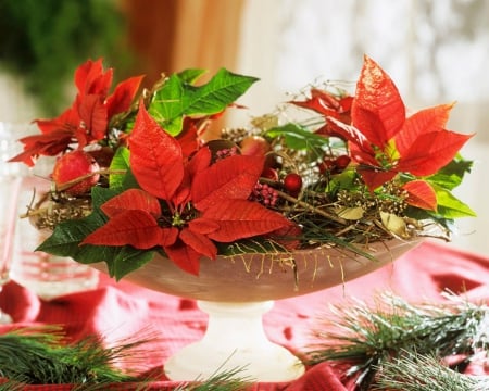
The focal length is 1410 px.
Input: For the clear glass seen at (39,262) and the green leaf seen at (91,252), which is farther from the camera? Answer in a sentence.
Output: The farther one is the clear glass.
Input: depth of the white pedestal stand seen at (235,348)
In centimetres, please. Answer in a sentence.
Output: It's about 121 centimetres away.
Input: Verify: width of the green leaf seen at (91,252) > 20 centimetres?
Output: No
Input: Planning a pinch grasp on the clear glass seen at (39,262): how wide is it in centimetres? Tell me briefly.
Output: Roughly 8 centimetres.
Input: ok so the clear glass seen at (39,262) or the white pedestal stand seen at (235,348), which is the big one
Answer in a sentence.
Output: The clear glass is the bigger object.
